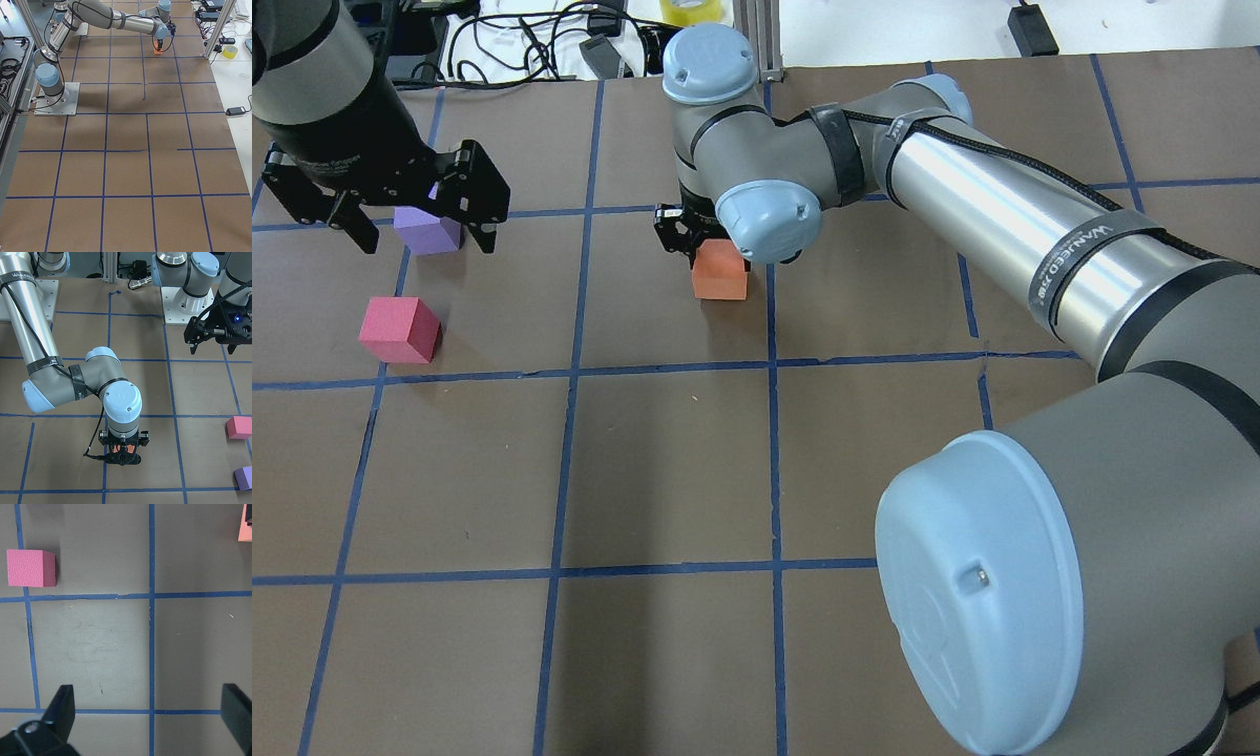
Which object has the greater depth, pixel (140, 731) or the red-pink block at (31, 568)?
(a) pixel (140, 731)
(b) the red-pink block at (31, 568)
(a) pixel (140, 731)
depth of pixel (130, 743) relative to pixel (181, 539), how much more
(a) 18.2 centimeters
(b) 9.2 centimeters
(c) 2.4 centimeters
(d) 4.7 centimeters
(b) 9.2 centimeters
Please tell me the depth of pixel (52, 540) as seen from the camera.
(a) 107.8 centimeters
(b) 69.5 centimeters
(c) 167.2 centimeters
(d) 44.8 centimeters
(d) 44.8 centimeters
How far apart are the red-pink block at (31, 568) and pixel (140, 731) in real space, point to point?
(a) 38.3 centimeters
(b) 19.9 centimeters
(a) 38.3 centimeters
How far is pixel (68, 620) to pixel (130, 743)?
(a) 29.2 centimeters
(b) 58.9 centimeters
(c) 14.4 centimeters
(d) 7.1 centimeters
(a) 29.2 centimeters
Checking: how far is pixel (196, 741) from my camera right now?
(a) 51.2 centimeters
(b) 12.4 centimeters
(c) 6.1 centimeters
(d) 25.2 centimeters
(a) 51.2 centimeters
